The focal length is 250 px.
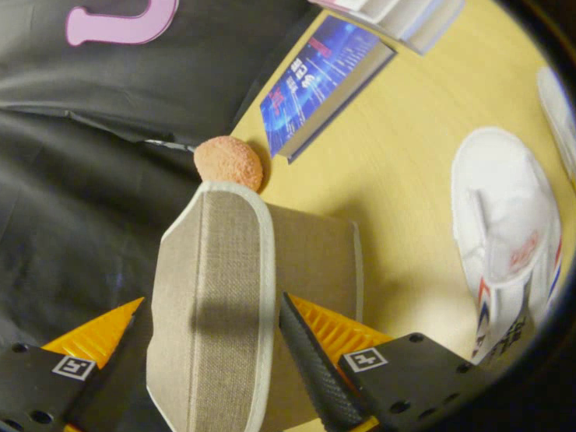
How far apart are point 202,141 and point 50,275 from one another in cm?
69.3

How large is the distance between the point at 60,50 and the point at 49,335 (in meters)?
0.951

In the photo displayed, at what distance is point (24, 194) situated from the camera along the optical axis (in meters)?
0.450

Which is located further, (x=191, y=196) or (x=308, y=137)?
(x=191, y=196)

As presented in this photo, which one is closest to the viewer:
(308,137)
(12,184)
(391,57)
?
(391,57)

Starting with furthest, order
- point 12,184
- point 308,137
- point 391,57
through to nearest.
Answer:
point 12,184 > point 308,137 > point 391,57

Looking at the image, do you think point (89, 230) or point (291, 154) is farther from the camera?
point (89, 230)

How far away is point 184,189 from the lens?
0.741 metres

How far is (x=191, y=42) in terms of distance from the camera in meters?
0.475

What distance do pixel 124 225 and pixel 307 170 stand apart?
0.539 metres

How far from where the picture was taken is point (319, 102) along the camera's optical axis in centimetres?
32.1

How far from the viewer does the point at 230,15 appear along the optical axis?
422 mm

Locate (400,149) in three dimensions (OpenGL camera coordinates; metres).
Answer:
(0.127, 0.077, -0.252)

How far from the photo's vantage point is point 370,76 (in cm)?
28.1

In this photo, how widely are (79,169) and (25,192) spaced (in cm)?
20.5

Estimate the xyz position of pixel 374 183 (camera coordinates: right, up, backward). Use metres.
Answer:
(0.100, 0.040, -0.277)

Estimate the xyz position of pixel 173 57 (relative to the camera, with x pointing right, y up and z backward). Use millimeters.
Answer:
(-271, 488, -506)

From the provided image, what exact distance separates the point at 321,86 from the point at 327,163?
0.127 m

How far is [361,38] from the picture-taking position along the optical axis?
0.825ft

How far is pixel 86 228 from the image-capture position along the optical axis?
1.776 ft

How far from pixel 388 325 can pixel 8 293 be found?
856 millimetres

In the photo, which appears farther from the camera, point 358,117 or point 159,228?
point 159,228

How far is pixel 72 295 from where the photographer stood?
1.538 ft
